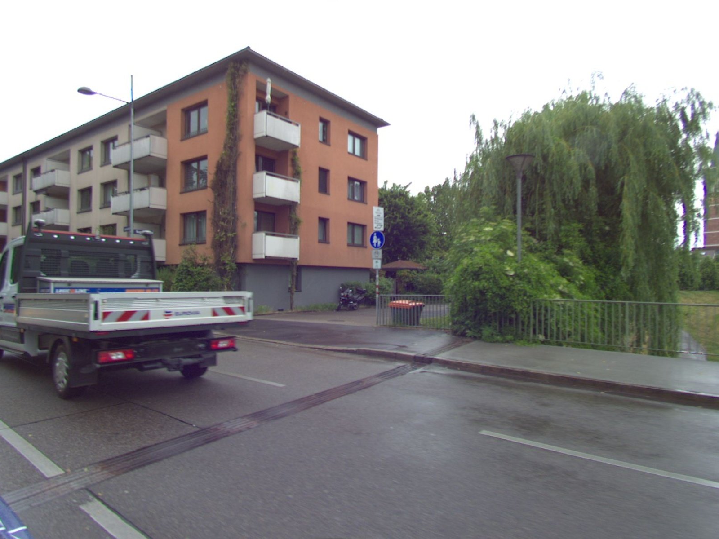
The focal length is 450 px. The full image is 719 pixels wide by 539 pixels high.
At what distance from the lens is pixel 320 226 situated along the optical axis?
84.2 ft

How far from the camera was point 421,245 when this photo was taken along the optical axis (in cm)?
4367

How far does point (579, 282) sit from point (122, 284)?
1152 centimetres

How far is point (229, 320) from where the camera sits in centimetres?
514

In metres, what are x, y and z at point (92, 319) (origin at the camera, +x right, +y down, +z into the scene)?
(-2.81, 0.51, 4.58)

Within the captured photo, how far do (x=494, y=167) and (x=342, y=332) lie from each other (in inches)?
260

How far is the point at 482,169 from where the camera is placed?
48.3ft

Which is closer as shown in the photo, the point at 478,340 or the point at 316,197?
the point at 478,340

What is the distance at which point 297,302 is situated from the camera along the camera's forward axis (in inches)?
936

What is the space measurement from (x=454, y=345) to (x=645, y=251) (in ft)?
21.7

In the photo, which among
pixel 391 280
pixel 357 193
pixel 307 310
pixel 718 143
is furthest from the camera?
pixel 391 280

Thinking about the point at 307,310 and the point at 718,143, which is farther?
the point at 307,310

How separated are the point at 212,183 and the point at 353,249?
953 cm

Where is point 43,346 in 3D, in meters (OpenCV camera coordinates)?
(-4.44, 1.05, 6.07)

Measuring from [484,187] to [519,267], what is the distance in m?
3.25

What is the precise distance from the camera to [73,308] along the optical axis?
4.90 meters

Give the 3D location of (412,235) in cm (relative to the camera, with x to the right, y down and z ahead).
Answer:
(472, -303, 4099)

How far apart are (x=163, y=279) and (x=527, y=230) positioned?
33.6ft

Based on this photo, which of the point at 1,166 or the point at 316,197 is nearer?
the point at 316,197

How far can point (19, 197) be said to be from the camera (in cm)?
3785

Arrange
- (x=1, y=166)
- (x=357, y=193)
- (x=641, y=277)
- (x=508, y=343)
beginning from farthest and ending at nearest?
(x=1, y=166), (x=357, y=193), (x=641, y=277), (x=508, y=343)

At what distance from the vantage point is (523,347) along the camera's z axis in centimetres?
1023

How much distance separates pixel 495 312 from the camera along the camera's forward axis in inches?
419
